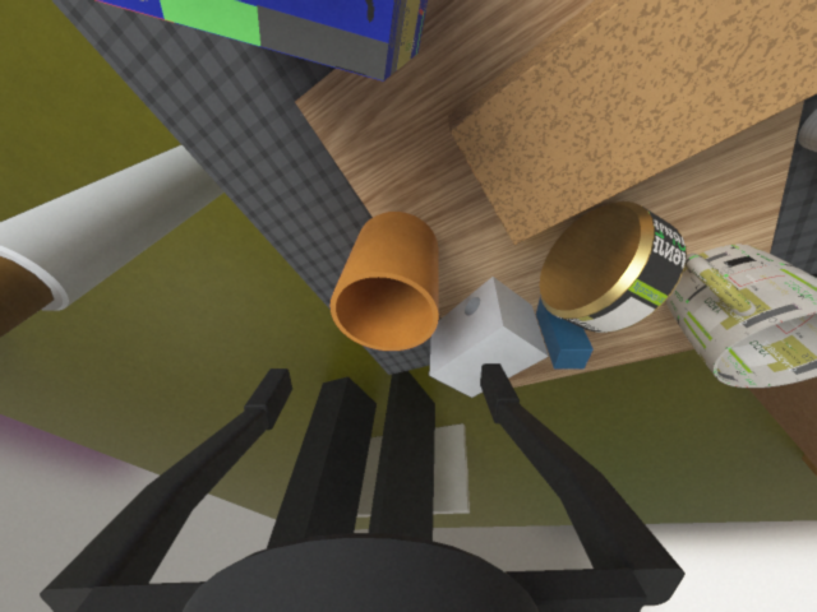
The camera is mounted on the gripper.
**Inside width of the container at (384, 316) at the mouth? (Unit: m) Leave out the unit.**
0.07

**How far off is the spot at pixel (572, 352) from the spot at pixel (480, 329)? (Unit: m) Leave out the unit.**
0.07

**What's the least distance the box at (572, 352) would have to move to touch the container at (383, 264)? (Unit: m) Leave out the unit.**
0.10

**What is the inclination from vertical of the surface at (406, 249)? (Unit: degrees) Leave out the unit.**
1

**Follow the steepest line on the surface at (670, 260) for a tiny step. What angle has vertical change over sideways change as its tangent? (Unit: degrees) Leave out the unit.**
47

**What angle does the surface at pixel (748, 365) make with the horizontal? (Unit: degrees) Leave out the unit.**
88

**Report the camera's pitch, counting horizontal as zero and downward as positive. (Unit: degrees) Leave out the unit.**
47

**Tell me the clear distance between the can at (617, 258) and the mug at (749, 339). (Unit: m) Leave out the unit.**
0.03

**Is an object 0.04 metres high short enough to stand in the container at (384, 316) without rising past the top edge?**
yes

